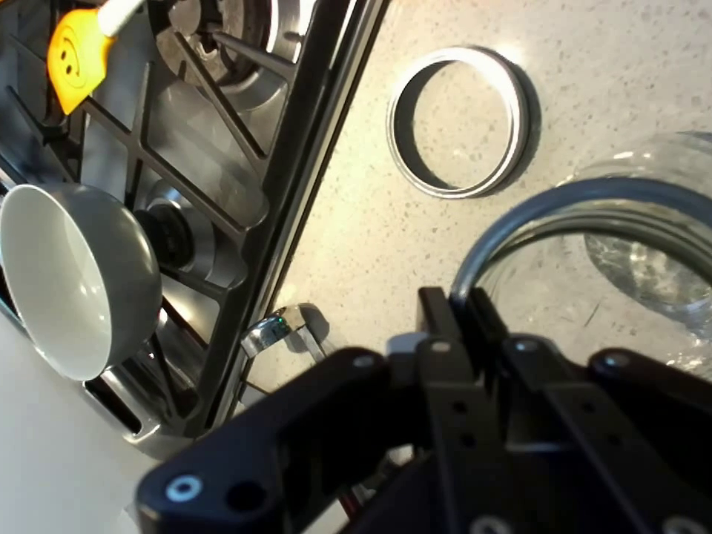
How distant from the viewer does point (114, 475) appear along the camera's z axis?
1.895 ft

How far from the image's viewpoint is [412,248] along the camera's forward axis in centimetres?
37.8

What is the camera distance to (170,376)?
543mm

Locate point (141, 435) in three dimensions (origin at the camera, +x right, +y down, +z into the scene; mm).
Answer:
(-226, 178, 571)

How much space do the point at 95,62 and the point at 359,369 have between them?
433mm

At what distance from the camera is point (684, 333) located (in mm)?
282

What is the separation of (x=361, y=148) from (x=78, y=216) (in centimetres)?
23.2

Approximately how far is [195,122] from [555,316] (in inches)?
14.59

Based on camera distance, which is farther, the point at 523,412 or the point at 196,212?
the point at 196,212

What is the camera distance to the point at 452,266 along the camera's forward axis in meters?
0.36

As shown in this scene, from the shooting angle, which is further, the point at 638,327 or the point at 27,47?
the point at 27,47

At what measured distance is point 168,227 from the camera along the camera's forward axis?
1.765 ft

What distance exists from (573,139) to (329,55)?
156 millimetres

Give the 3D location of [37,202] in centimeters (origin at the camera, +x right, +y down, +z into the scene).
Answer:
(-28.4, -5.7, 48.2)

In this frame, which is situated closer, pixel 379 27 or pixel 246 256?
pixel 379 27

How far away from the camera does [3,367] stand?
61.5 cm

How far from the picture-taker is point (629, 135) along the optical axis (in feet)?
0.92
